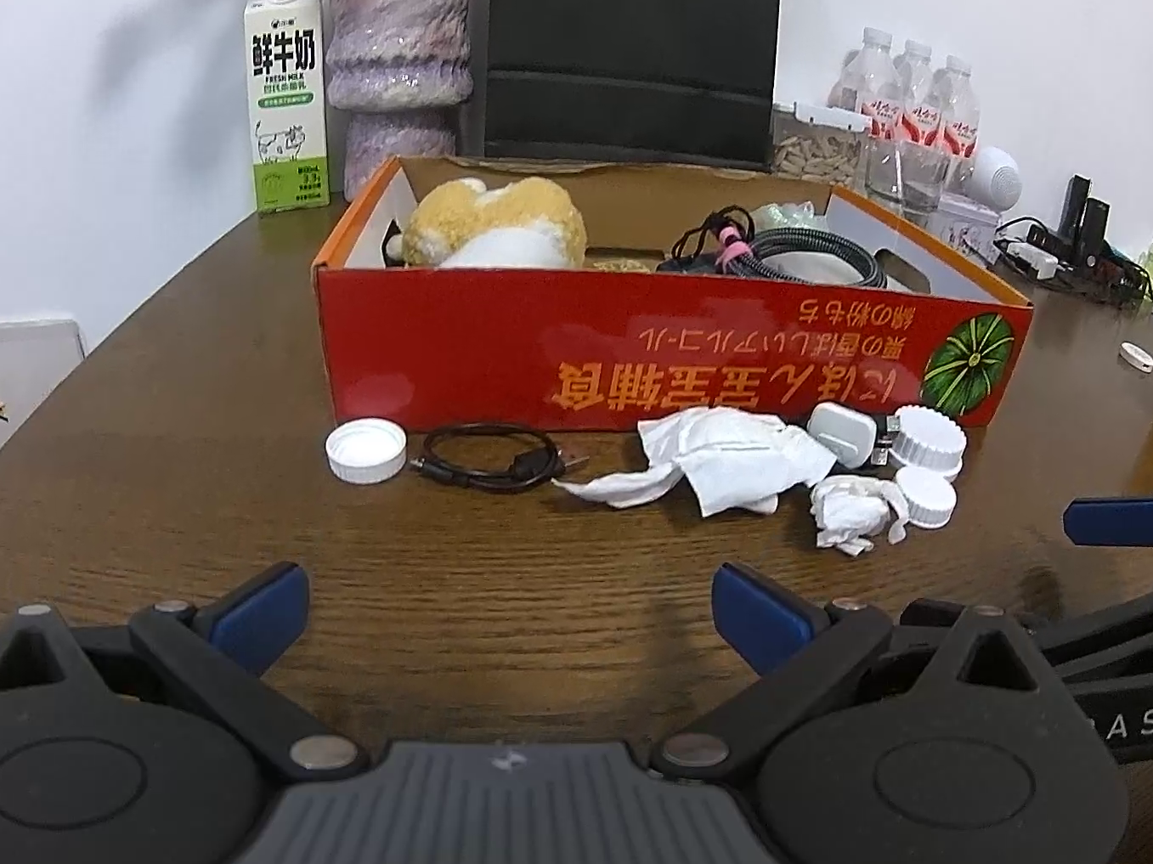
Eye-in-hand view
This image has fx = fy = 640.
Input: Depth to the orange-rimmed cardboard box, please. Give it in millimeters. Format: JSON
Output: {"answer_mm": 229}
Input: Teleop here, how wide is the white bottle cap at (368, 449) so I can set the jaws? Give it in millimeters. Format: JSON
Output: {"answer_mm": 30}
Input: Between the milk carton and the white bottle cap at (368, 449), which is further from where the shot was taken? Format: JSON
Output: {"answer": "milk carton"}
